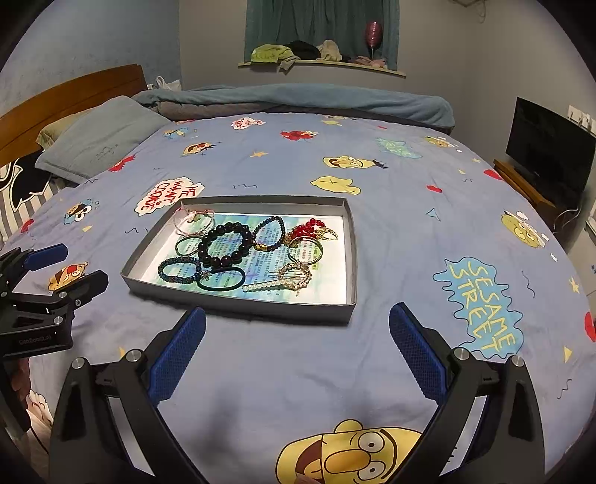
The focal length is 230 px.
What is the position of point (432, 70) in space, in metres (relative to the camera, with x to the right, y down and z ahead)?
(1.345, -1.699, 1.448)

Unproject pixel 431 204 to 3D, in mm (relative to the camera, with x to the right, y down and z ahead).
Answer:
(267, -77, 387)

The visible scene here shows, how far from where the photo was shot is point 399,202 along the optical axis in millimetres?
393

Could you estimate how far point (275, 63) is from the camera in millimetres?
1681

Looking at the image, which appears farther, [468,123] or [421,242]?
[468,123]

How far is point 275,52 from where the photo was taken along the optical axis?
5.136 feet

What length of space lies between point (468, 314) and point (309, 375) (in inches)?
8.06

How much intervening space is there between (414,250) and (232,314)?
25.5cm

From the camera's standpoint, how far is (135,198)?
1.450ft

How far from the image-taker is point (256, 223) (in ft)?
1.166

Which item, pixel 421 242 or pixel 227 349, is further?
pixel 421 242

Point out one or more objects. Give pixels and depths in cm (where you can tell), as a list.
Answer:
- blue bead bracelet (179, 269)
- shallow grey box tray (238, 303): 21.9 cm
- large black bead bracelet (224, 244)
- dark hair tie (221, 281)
- pearl hair clip (268, 285): 25.8 cm
- blue cartoon-print sheet (428, 223): 34.2 cm

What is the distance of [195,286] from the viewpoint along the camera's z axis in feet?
0.871

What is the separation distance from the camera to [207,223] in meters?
0.366

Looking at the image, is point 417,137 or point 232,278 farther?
point 417,137

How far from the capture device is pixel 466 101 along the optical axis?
58.47 inches

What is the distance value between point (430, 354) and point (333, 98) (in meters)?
1.178

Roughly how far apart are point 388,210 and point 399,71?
216.0 cm
